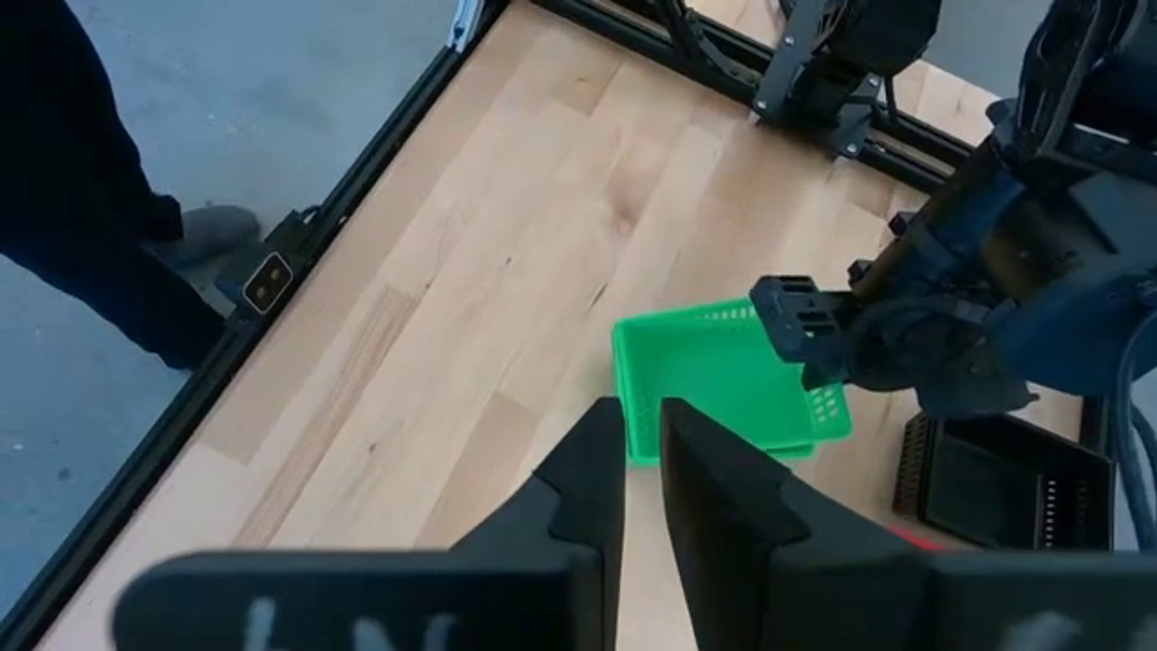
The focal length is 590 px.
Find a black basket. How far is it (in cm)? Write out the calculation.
Position in the image: (998, 481)
Edges: (898, 478), (1113, 486)
Span in pixels = sqrt((1113 - 898)^2 + (486 - 478)^2) = 215 px
Real span ≈ 17.8 cm
Distance from the camera = focal length * real span / span in pixels = 590 * 17.8 / 215 = 48.8 cm
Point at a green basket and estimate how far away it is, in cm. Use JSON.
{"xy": [696, 355], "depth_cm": 49.6}
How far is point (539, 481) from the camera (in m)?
0.072
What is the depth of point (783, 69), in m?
0.644
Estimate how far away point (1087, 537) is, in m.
0.487
